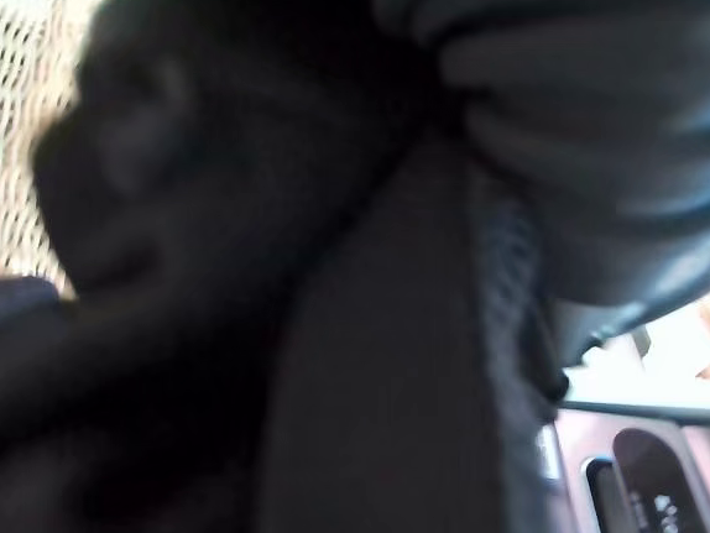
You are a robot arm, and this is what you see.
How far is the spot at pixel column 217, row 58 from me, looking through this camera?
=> Around 7 centimetres
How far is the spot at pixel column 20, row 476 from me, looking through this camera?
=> Around 6 centimetres
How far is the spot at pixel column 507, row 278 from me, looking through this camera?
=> Around 6 centimetres
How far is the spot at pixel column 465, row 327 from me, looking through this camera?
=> Around 6 centimetres
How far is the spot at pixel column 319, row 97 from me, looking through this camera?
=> Around 7 centimetres
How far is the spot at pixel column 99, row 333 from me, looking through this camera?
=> Around 6 centimetres
